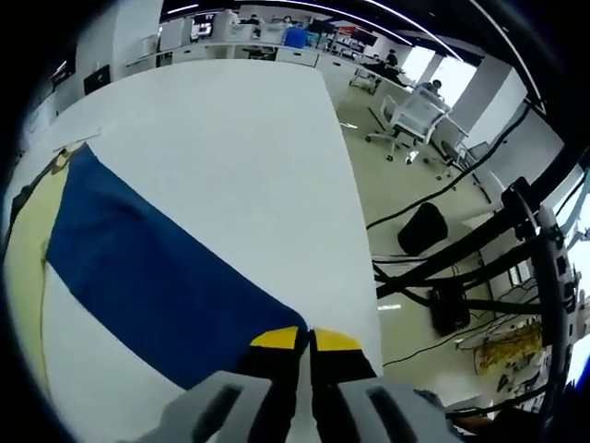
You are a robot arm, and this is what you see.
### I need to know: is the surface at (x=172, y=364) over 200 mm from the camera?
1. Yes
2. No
2

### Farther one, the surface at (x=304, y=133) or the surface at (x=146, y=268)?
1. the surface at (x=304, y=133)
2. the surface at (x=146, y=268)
1

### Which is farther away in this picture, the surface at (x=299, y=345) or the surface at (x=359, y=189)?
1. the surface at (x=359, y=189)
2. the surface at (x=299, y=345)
1

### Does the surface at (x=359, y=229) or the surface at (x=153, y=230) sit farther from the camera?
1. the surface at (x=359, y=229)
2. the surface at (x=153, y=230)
1

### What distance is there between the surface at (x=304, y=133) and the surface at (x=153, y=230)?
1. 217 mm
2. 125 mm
1

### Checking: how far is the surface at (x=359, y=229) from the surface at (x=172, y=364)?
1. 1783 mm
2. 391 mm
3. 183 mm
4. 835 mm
3

